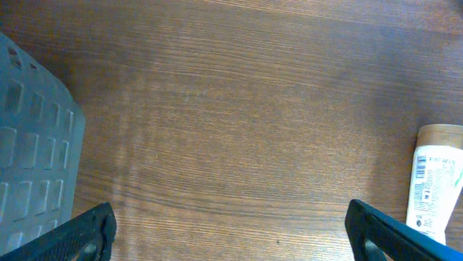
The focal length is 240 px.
* **gripper advance to level with the grey basket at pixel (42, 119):** 113 mm
* **the grey basket left-right relation to gripper:** Left
